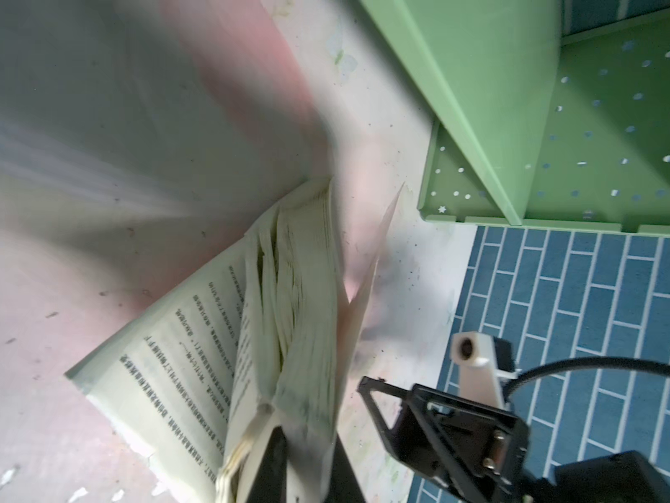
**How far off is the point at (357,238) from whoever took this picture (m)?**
0.32 m or so.

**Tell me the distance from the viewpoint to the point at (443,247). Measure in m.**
I'd estimate 0.55 m.

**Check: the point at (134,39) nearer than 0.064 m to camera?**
No.

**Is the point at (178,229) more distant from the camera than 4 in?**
Yes.

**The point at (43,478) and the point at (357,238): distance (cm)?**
About 29 cm, straight-line.

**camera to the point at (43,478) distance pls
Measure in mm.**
Maybe 120 mm.

